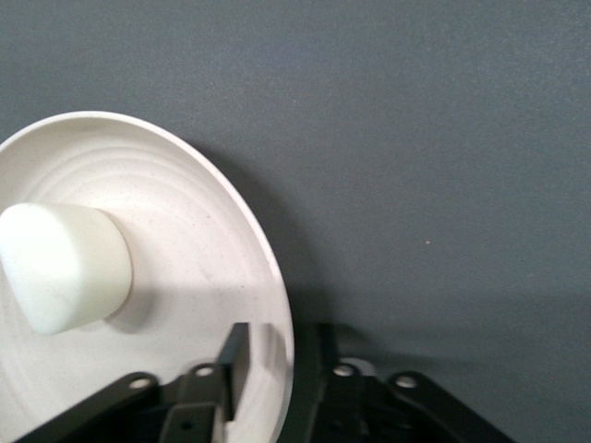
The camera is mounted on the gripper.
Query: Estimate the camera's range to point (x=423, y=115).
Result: about 5.9 in
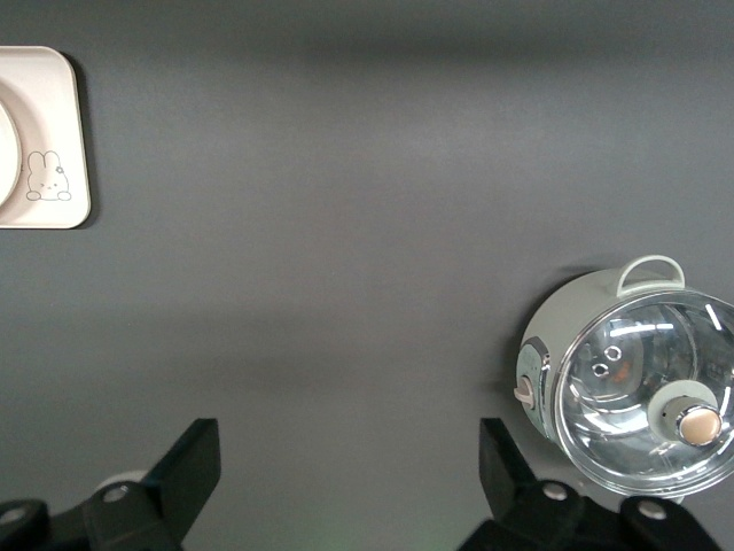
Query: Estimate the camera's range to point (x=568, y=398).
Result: about 20.7 in
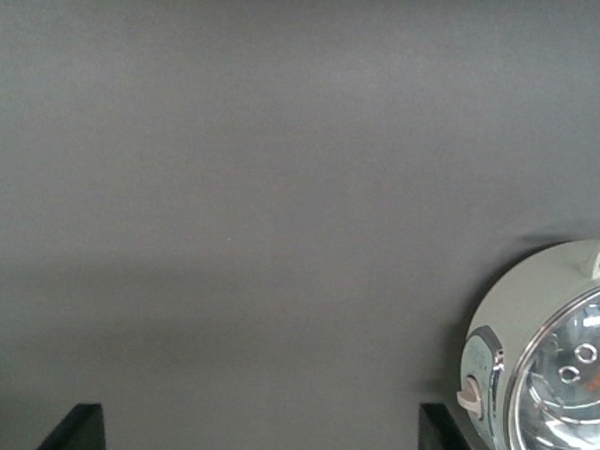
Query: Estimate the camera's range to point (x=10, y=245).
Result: about 22.3 in
